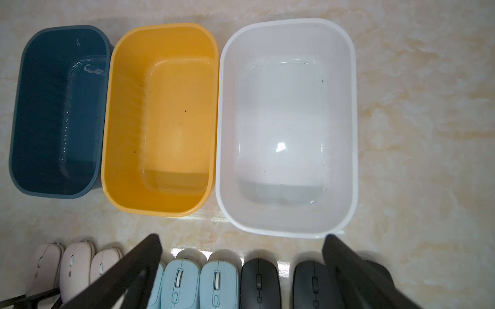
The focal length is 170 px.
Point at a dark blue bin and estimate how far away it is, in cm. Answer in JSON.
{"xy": [62, 85], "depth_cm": 32.3}
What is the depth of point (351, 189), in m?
0.193
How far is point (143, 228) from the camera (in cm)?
29.7
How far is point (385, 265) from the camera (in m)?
0.239
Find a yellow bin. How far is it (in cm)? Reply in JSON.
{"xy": [162, 99], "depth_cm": 30.3}
